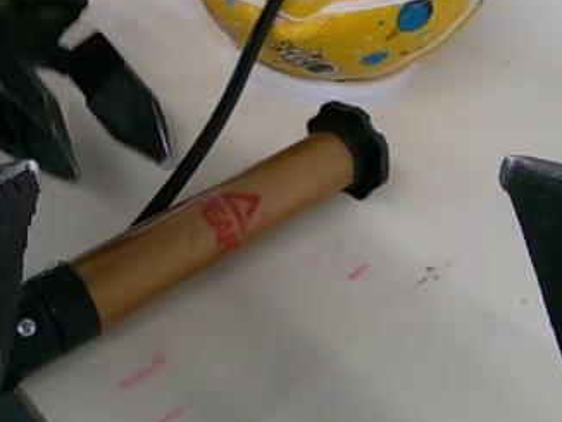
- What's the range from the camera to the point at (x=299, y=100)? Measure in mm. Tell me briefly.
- Estimated at 372 millimetres.
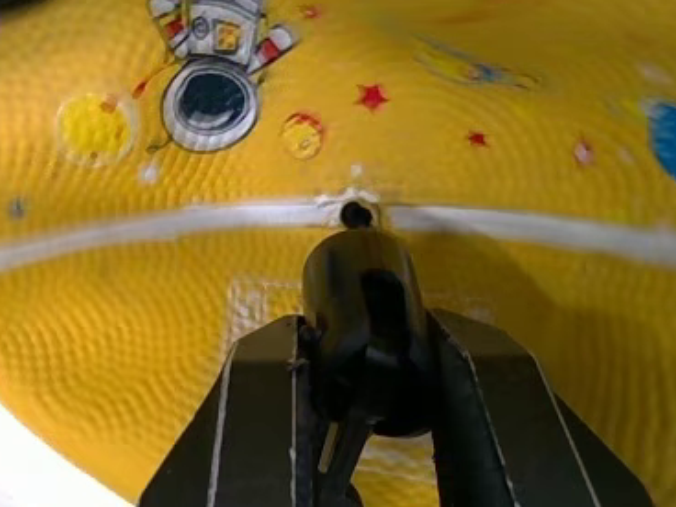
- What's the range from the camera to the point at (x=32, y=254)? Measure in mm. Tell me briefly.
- Estimated at 117 millimetres.
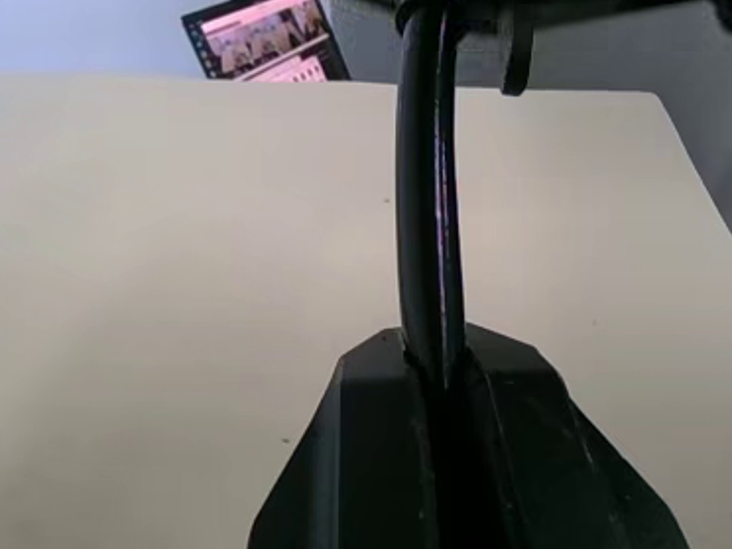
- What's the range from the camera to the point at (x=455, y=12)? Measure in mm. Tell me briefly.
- Estimated at 110 millimetres.
